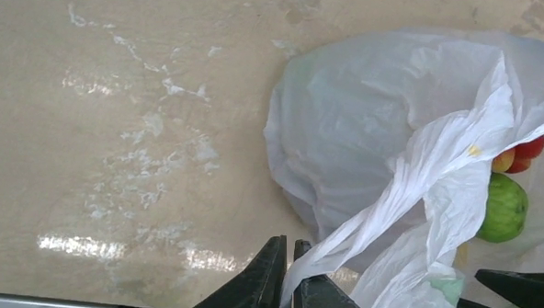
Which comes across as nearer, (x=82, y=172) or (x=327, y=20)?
(x=82, y=172)

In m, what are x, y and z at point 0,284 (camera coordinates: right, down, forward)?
(-0.220, 0.107, 0.335)

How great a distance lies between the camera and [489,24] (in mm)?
429

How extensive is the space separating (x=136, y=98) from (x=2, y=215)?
14.0 centimetres

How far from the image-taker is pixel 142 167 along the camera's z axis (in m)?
0.354

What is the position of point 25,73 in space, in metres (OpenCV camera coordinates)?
(-0.191, -0.062, 0.330)

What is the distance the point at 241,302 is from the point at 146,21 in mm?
314

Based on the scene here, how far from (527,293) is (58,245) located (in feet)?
1.225

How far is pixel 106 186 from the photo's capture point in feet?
1.143

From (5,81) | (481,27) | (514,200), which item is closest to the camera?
(5,81)

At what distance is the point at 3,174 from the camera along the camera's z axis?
1.084 ft

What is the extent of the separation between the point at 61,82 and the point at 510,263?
49.4 centimetres

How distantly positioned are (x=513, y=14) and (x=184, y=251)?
1.453ft

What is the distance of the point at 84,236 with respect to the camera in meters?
0.347

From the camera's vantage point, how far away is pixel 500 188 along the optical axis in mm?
376

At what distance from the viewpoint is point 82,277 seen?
349 mm

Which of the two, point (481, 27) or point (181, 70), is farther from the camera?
point (481, 27)

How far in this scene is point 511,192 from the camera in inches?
14.69

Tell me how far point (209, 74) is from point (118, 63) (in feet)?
0.244

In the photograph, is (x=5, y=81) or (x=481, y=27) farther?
(x=481, y=27)

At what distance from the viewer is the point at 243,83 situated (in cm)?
37.0

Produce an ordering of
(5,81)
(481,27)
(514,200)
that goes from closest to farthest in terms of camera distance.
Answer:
(5,81) → (514,200) → (481,27)

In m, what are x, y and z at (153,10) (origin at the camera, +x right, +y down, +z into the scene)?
(-0.097, -0.119, 0.348)
